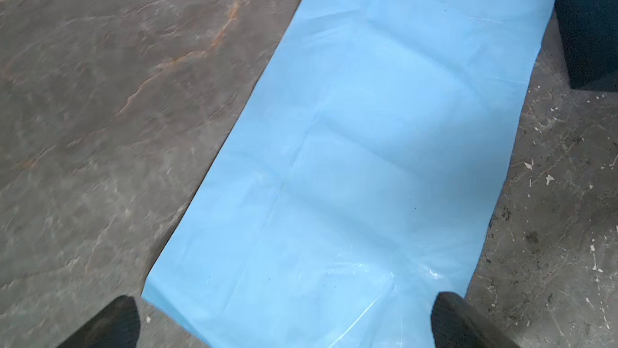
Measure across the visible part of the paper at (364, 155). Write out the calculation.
Real size: about 27.3 cm
Edges: (243, 110), (494, 204)
Size in the image = sqrt((494 - 243)^2 + (204 - 110)^2) = 268 px
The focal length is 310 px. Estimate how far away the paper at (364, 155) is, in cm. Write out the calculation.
Distance from the camera = focal length * real size / size in the image = 310 * 27.3 / 268 = 31.6 cm
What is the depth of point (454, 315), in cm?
8.6
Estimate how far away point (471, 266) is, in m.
0.295
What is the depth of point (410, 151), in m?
0.319
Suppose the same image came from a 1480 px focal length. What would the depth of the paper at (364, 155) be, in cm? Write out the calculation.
Distance from the camera = focal length * real size / size in the image = 1480 * 27.3 / 268 = 150.8 cm
